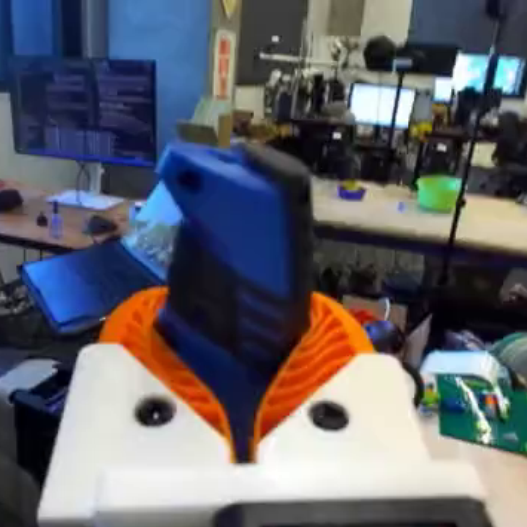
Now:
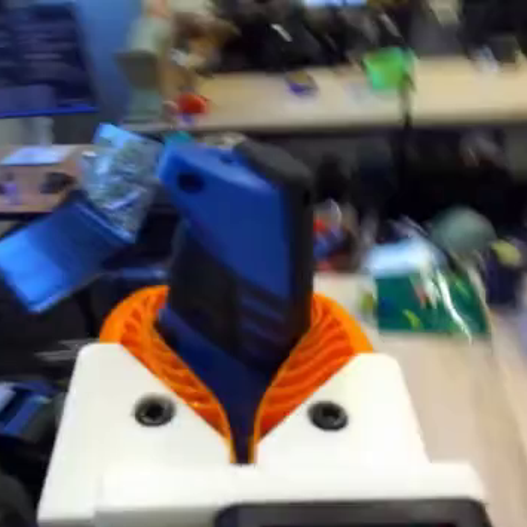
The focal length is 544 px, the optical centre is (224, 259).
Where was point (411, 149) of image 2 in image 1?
[451, 275]
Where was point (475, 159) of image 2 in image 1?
[514, 298]
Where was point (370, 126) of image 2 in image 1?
[417, 240]
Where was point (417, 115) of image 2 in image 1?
[461, 237]
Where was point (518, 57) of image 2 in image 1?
out of view
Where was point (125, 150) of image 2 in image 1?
hidden
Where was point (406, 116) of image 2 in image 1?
[454, 237]
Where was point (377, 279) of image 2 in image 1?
[437, 376]
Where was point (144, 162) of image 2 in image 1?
hidden
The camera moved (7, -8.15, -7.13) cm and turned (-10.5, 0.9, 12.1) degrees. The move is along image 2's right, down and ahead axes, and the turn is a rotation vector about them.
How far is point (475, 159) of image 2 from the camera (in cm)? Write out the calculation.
Match in image 1: (514, 298)
Lens distortion: small
Corrected for the turn = (514, 298) rotated by (10.5, -0.9, -12.1) degrees = (498, 137)
Parallax in x = 498 - 475 = 23 px
Pixels from centre = 498 - 224 = 274 px
Depth = (focal length * move right - pixels from centre * move ahead) / parallax = (544 * 7 - 274 * (-7.13)) / 23 = (3808 - (-1953.62)) / 23 = 5761.62 / 23 = 250.5 cm
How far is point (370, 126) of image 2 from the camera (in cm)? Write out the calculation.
Match in image 1: (417, 240)
Lens distortion: small
Corrected for the turn = (417, 240) rotated by (10.5, -0.9, -12.1) degrees = (394, 99)
Parallax in y = 99 - 126 = -27 px
Pixels from centre = 99 - 259 = -160 px
Depth = (focal length * move down - pixels from centre * move ahead) / parallax = (544 * (-8.15) - (-160) * (-7.13)) / (-27) = (-4433.6 - 1140.8) / (-27) = -5574.4 / (-27) = 206.5 cm
